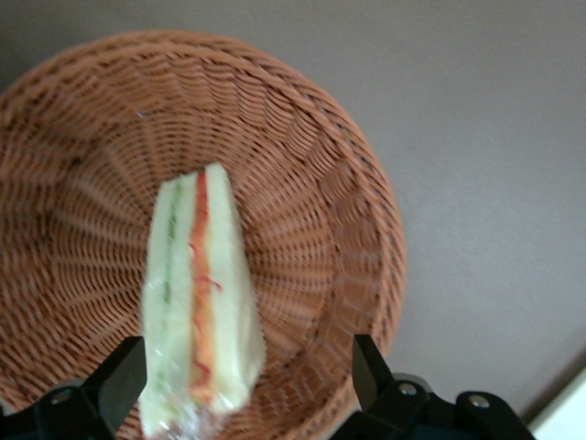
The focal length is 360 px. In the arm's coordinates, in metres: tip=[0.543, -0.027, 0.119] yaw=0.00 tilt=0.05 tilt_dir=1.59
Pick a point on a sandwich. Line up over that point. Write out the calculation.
Sandwich: pixel (197, 311)
Spot straight below the gripper: (278, 280)
Gap right in the picture ≈ -0.037 m
Gap up in the picture ≈ 0.008 m, ignoring height (the point only appears below the landing spot because of the viewpoint)
Picture right, in the arm's axes = (cos(yaw), sin(yaw)) = (cos(0.00), sin(0.00)) = (1.000, 0.000)
Picture up, in the arm's axes = (-sin(yaw), cos(yaw)) = (0.000, 1.000)
Move = gap right × picture right + gap up × picture up = -0.037 × (1.000, 0.000) + 0.008 × (0.000, 1.000) = (-0.037, 0.008) m
Goal = tip + move = (0.543, -0.027) + (-0.037, 0.008) = (0.506, -0.019) m
Distance to move = √((-0.037)² + 0.008²) = 0.038 m
Lined up to begin with (within 0.02 m)? 0.038 ≥ 0.02, so no
